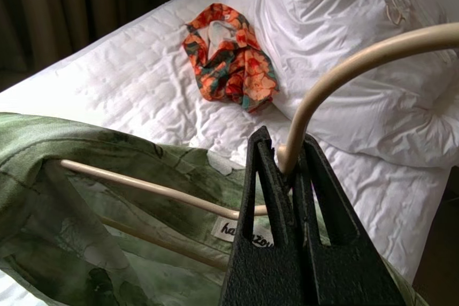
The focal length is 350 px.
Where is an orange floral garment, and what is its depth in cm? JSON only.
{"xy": [234, 75], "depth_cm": 104.1}
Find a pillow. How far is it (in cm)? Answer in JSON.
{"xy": [324, 6], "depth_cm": 97.8}
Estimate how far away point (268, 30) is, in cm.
110.9
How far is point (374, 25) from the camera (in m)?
0.96
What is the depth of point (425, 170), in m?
1.13
